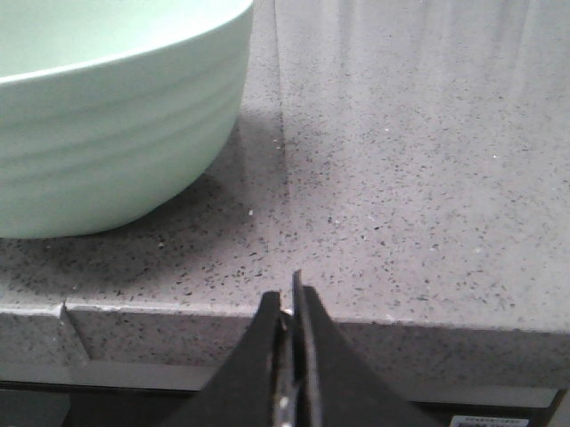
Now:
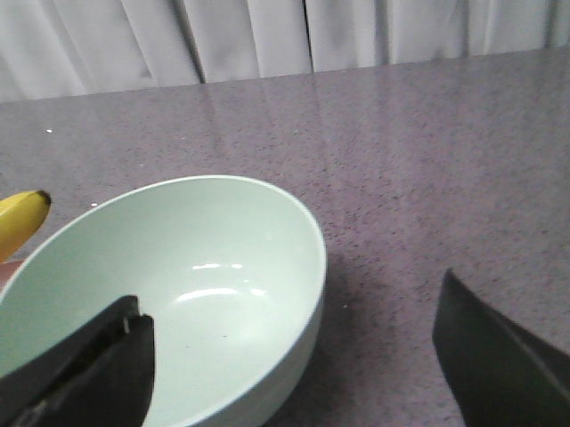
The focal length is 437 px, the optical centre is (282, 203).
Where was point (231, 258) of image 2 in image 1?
hidden
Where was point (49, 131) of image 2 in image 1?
out of view
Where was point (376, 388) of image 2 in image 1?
[306, 204]
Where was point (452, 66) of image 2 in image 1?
out of view
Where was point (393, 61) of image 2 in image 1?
out of view
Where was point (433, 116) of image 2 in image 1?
[392, 24]
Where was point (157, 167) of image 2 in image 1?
hidden
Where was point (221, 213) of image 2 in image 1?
[141, 25]
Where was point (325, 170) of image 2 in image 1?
[274, 55]
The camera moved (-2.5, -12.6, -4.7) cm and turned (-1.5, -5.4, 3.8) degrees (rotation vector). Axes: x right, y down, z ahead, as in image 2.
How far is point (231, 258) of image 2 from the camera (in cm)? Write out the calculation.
In image 1: hidden, so can't triangulate
Depth: about 35.1 cm
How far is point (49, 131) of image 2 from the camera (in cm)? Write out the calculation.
In image 1: out of view, so can't triangulate
Depth: about 69.0 cm
